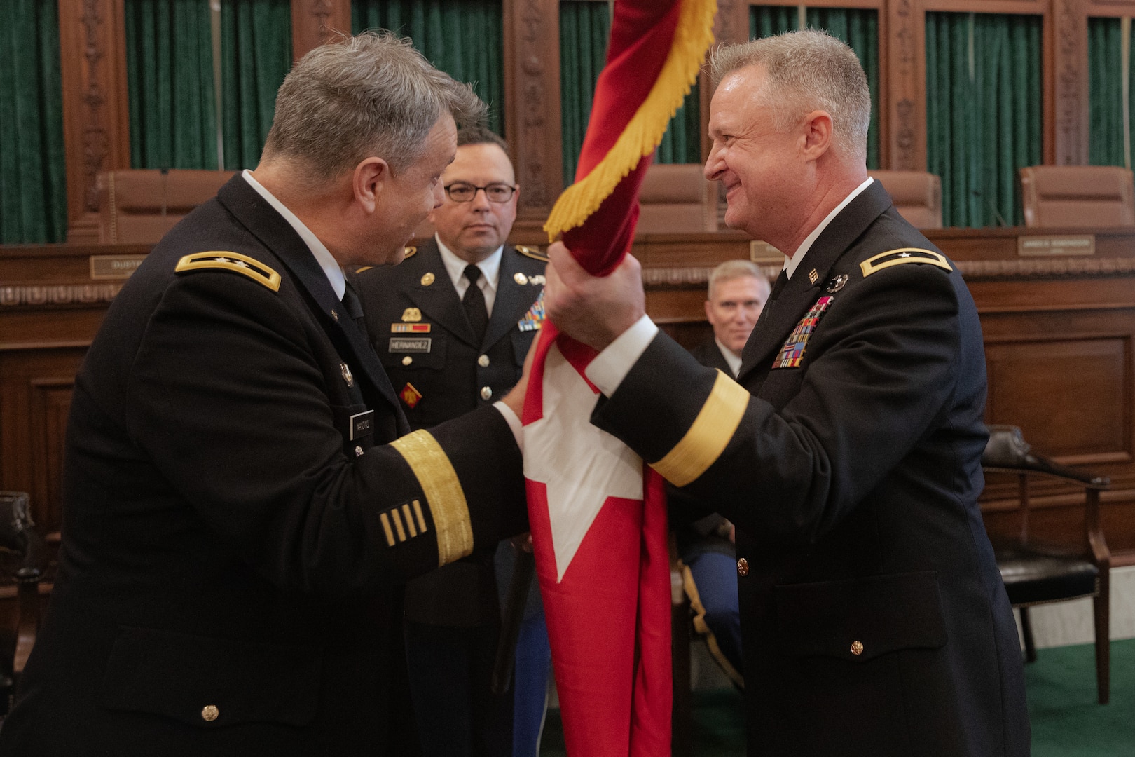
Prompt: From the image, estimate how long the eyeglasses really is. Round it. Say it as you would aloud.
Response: sixteen centimetres

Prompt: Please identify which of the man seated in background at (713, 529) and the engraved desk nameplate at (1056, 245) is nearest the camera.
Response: the man seated in background

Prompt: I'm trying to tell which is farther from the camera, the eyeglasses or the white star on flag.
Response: the eyeglasses

